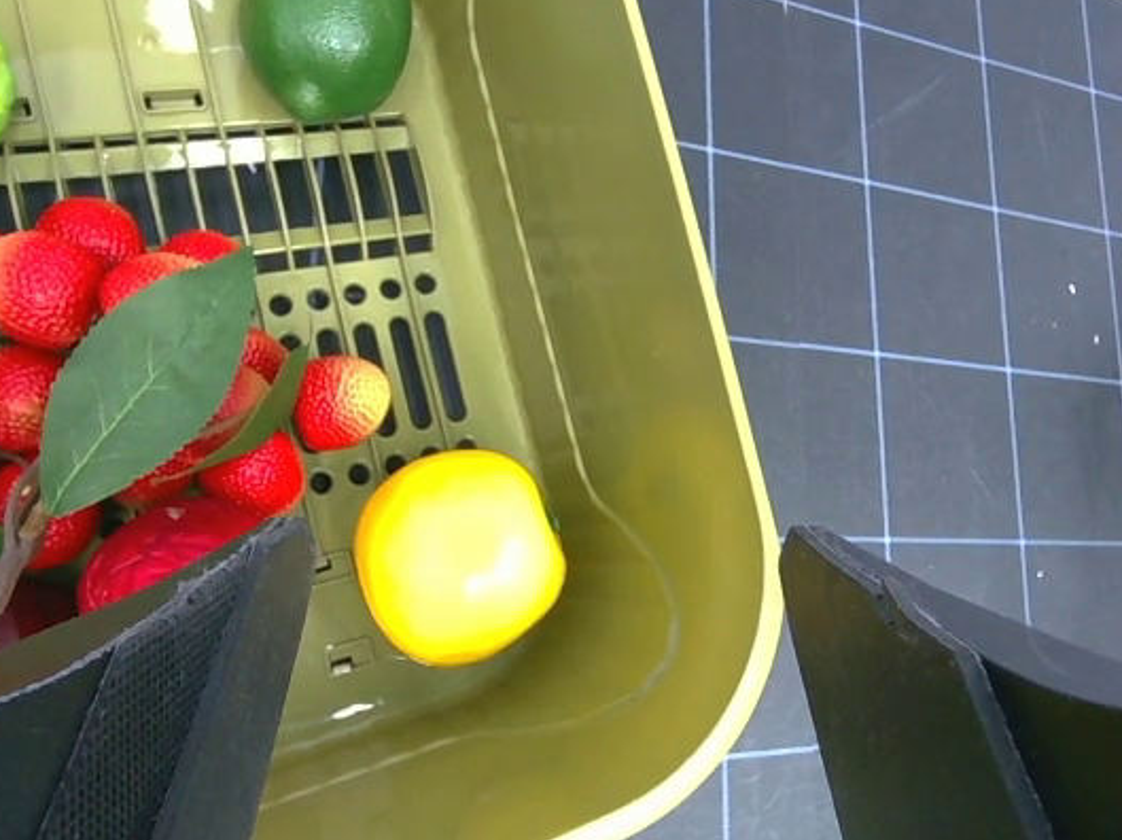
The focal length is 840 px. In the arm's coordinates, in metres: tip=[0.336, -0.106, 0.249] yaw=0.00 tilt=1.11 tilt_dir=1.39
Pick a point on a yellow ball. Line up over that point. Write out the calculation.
Yellow ball: at (457, 556)
Spot straight below the gripper: (403, 572)
Gap right in the picture ≈ 0.017 m
Gap up in the picture ≈ 0.005 m
Picture right, in the arm's axes = (cos(yaw), sin(yaw)) = (cos(0.00), sin(0.00)) = (1.000, 0.000)
Picture up, in the arm's axes = (-sin(yaw), cos(yaw)) = (0.000, 1.000)
Move = gap right × picture right + gap up × picture up = 0.017 × (1.000, 0.000) + 0.005 × (0.000, 1.000) = (0.017, 0.005) m
New position = tip + move = (0.336, -0.106) + (0.017, 0.005) = (0.353, -0.101) m
Distance to move = √(0.017² + 0.005²) = 0.018 m
Already lined up (within 0.02 m)? 0.018 < 0.02, so yes
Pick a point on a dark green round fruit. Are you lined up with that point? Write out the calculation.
Dark green round fruit: at (325, 13)
Spot straight below the gripper: (403, 572)
Gap right in the picture ≈ -0.036 m
Gap up in the picture ≈ 0.205 m
Picture right, in the arm's axes = (cos(yaw), sin(yaw)) = (cos(0.00), sin(0.00)) = (1.000, 0.000)
Picture up, in the arm's axes = (-sin(yaw), cos(yaw)) = (0.000, 1.000)
Move = gap right × picture right + gap up × picture up = -0.036 × (1.000, 0.000) + 0.205 × (0.000, 1.000) = (-0.036, 0.205) m
New position = tip + move = (0.336, -0.106) + (-0.036, 0.205) = (0.300, 0.099) m
Distance to move = √((-0.036)² + 0.205²) = 0.208 m
Lined up (within 0.02 m)? 0.208 ≥ 0.02, so no
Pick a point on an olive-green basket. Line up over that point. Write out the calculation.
Olive-green basket: at (732, 561)
Spot straight below the gripper: (403, 572)
Gap right in the picture ≈ 0.090 m
Gap up in the picture ≈ 0.002 m
Picture right, in the arm's axes = (cos(yaw), sin(yaw)) = (cos(0.00), sin(0.00)) = (1.000, 0.000)
Picture up, in the arm's axes = (-sin(yaw), cos(yaw)) = (0.000, 1.000)
Move = gap right × picture right + gap up × picture up = 0.090 × (1.000, 0.000) + 0.002 × (0.000, 1.000) = (0.090, 0.002) m
New position = tip + move = (0.336, -0.106) + (0.090, 0.002) = (0.426, -0.104) m
Distance to move = √(0.090² + 0.002²) = 0.090 m
Already lined up (within 0.02 m)? 0.090 ≥ 0.02, so no
